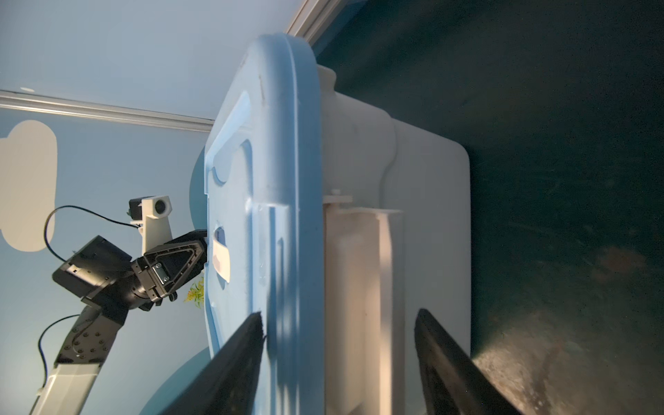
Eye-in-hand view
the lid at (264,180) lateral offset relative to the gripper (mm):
left 23
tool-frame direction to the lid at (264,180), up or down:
up
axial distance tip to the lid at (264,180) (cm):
1
